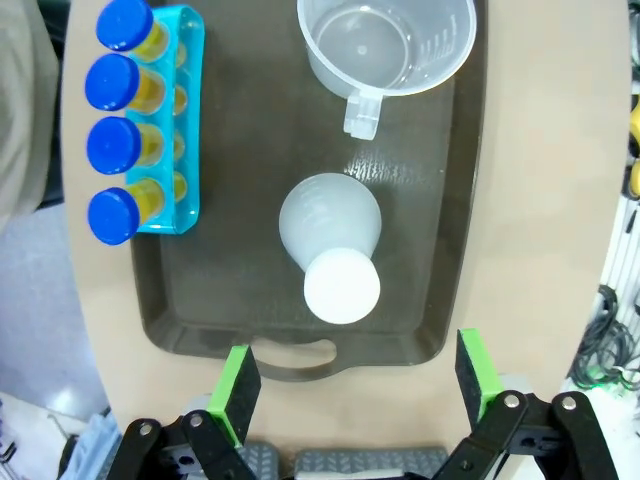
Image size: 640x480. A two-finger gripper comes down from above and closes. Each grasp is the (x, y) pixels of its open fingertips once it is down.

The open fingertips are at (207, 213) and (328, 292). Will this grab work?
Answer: No

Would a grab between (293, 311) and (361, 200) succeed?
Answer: Yes

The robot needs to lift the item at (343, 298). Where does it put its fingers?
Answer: [[280, 256], [383, 235]]

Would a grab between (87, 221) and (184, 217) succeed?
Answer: Yes

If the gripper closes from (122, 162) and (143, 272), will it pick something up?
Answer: No

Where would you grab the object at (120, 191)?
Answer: [[90, 193], [177, 211]]

